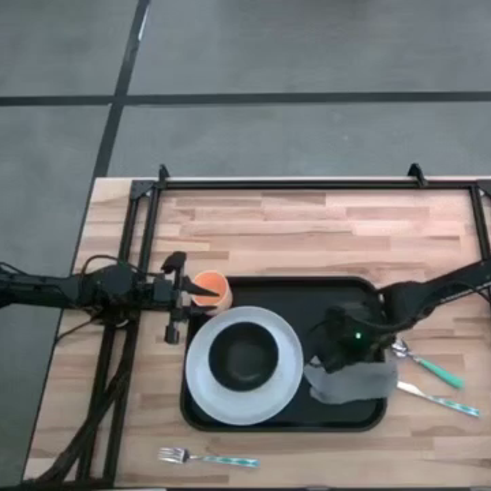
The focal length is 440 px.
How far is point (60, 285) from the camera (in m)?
0.857
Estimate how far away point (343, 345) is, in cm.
86.1
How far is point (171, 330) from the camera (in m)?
0.852
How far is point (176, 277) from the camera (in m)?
0.906
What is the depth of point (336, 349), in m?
0.841
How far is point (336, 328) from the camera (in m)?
0.765
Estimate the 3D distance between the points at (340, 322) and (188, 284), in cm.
33.0
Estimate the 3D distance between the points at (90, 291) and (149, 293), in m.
0.111
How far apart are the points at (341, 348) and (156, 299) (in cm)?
36.7
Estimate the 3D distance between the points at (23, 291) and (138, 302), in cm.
21.8
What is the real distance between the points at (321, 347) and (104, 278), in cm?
42.2
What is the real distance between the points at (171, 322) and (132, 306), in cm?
8.1
